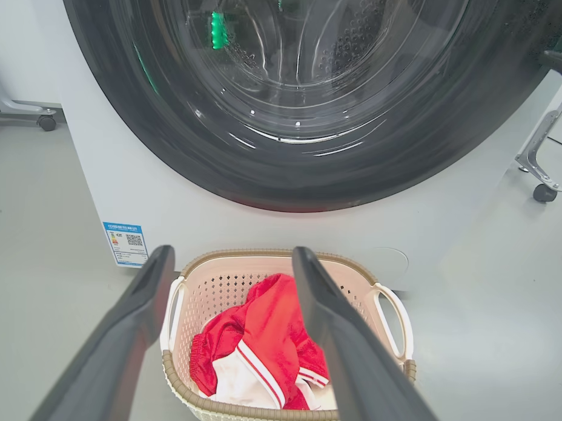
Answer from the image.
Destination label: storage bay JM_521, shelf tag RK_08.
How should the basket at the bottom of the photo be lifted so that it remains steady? It should be lifted evenly by its two side handles and kept level.
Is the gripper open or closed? It is open.
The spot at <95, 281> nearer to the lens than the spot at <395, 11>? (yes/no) No.
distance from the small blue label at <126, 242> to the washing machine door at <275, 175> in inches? About 11.8 inches.
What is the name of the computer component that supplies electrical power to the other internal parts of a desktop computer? The power supply unit.
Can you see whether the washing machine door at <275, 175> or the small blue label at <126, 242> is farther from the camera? The small blue label.
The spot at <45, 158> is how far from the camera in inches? About 28.7 inches.
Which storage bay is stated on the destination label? JM_521
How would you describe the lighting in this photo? The scene is brightly lit, with reflections visible on the dark, glossy round door.
